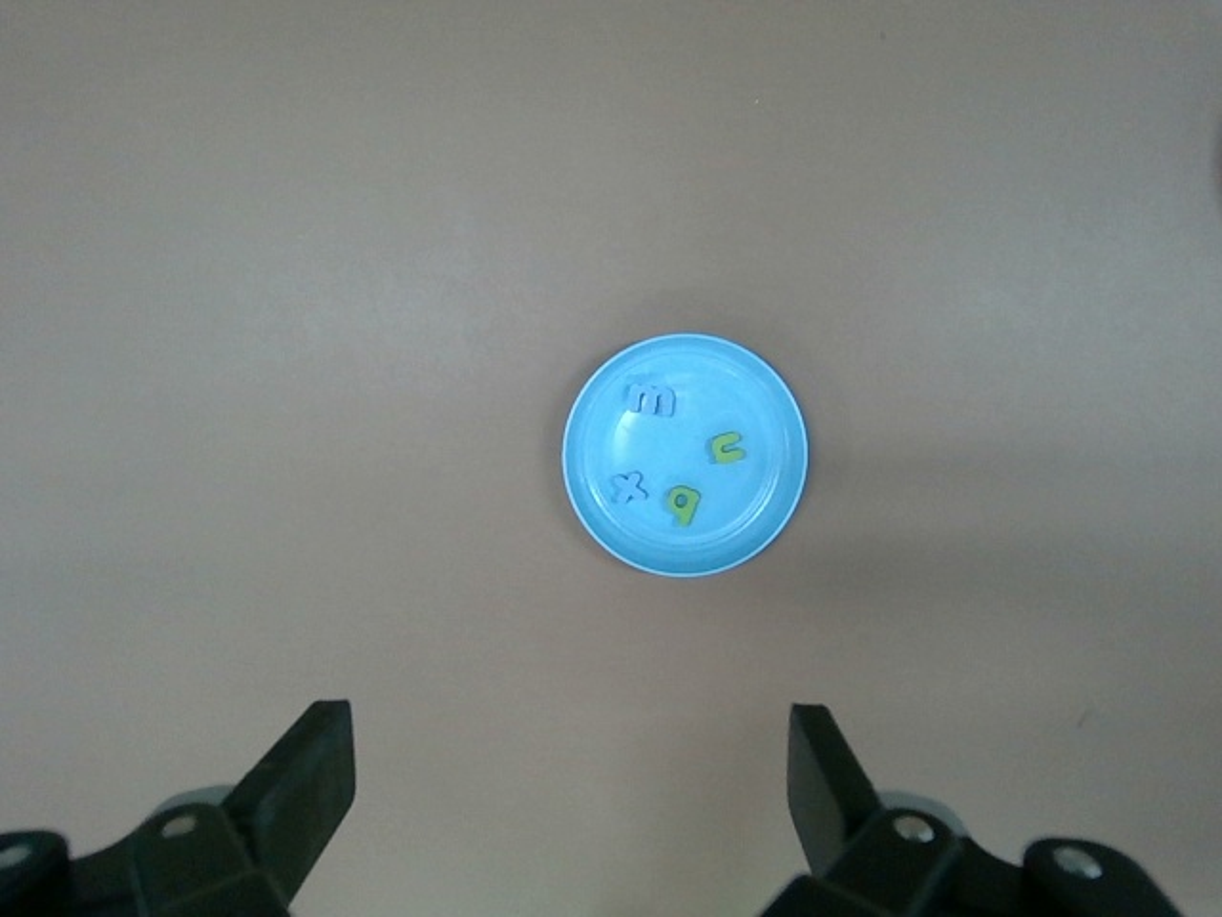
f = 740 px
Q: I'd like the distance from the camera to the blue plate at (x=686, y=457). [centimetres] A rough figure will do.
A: 63
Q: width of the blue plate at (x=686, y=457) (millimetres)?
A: 201
